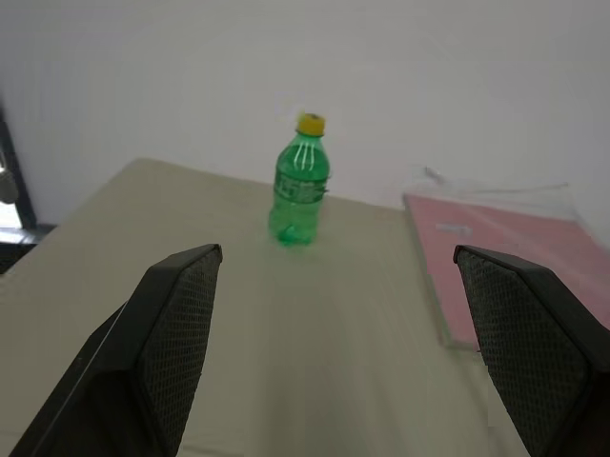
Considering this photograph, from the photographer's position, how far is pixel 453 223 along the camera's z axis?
54.6cm

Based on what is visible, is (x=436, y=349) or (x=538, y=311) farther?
(x=436, y=349)

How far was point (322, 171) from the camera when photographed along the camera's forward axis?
419 millimetres

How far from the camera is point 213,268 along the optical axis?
97 millimetres

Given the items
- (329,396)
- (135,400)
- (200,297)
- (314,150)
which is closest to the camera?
(135,400)

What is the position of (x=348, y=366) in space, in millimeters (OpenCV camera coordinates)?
(38, 121, 331)

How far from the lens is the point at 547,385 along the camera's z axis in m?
0.066

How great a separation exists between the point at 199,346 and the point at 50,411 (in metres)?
0.034

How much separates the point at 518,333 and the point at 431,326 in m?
0.333

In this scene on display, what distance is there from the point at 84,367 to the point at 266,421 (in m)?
0.252

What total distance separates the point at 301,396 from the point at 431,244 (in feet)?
0.929

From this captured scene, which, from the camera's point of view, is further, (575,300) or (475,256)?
(475,256)

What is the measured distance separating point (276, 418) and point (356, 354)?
9.7cm

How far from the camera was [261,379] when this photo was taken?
12.06 inches

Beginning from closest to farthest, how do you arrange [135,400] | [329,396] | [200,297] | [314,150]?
[135,400]
[200,297]
[329,396]
[314,150]

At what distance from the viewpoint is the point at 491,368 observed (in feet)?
0.277

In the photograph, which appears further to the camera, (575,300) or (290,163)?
(290,163)

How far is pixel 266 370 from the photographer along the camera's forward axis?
0.314m

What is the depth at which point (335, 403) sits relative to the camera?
0.299m

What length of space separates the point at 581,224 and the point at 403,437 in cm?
50.9

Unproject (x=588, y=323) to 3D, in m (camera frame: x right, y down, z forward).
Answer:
(0.048, 0.016, 0.063)

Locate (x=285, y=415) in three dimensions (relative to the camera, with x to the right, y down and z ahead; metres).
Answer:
(-0.015, 0.142, 0.285)

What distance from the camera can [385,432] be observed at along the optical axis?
0.285 m
